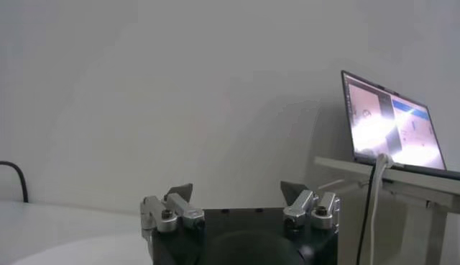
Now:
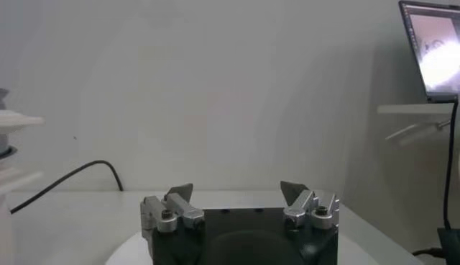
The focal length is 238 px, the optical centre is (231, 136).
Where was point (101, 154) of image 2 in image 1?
[10, 154]
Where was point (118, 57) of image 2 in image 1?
[63, 51]
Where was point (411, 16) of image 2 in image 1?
[349, 85]
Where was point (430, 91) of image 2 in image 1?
[357, 152]
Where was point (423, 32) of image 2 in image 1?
[357, 101]
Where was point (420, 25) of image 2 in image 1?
[355, 94]
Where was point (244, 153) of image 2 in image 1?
[182, 180]
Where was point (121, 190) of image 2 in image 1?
[26, 201]
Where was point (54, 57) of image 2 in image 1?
out of view
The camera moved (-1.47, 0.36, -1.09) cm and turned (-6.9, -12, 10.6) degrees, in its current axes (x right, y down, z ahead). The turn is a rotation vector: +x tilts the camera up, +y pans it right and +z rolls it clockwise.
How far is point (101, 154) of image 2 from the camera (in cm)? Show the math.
Same point in image 1: (10, 154)
Lens distortion: small
Without the rotation = (10, 154) rotated by (6.9, 12, -10.6) degrees = (93, 155)
Shift in x = 93 - 101 = -8 px, too small to triangulate
Depth by eye ≈ 56.9 cm
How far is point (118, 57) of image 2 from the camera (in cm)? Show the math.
Same point in image 1: (63, 51)
Lens distortion: small
Without the rotation = (63, 51) rotated by (6.9, 12, -10.6) degrees = (110, 56)
Shift in x = 110 - 118 = -8 px, too small to triangulate
Depth by eye ≈ 54.8 cm
